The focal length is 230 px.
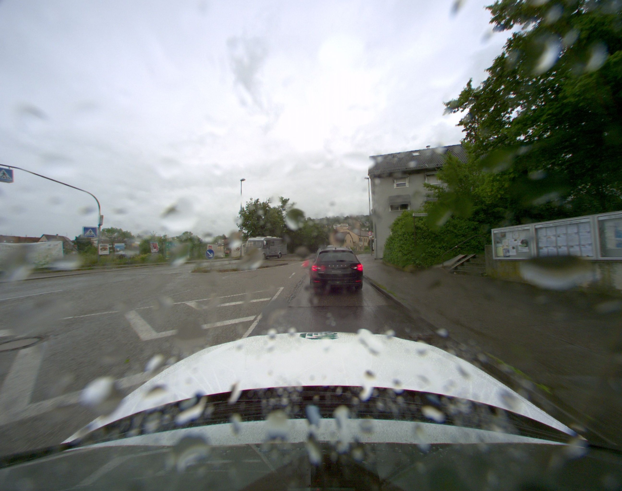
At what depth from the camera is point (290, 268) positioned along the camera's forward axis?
14.9m

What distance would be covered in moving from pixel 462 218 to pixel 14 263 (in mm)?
27376

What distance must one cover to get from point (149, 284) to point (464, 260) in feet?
44.1

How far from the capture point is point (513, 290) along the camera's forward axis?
247 inches

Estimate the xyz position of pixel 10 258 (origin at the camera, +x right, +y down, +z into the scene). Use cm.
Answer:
(-1934, 90, 1475)

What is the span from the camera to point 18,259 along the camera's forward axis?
14971 millimetres

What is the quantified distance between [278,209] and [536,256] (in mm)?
37983

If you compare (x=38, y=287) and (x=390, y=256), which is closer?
(x=38, y=287)

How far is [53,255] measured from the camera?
16.1 m

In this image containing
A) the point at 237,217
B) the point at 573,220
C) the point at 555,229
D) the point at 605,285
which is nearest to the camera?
the point at 605,285

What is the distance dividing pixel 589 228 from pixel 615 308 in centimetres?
217

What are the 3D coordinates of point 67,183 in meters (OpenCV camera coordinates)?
(-17.94, -4.34, 16.85)

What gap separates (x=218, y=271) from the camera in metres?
13.2

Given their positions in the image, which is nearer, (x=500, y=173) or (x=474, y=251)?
(x=500, y=173)

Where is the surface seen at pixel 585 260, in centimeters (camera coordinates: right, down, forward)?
(674, 42, 582)

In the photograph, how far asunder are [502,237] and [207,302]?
9657mm

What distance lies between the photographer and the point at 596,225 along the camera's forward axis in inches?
219

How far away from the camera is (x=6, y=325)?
14.9ft

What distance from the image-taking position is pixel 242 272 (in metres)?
13.1

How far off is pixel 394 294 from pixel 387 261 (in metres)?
8.39

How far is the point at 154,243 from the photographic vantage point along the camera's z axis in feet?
70.4

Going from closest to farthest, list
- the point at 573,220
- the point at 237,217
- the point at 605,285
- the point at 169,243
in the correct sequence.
the point at 605,285 < the point at 573,220 < the point at 169,243 < the point at 237,217

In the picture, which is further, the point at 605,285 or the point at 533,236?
the point at 533,236
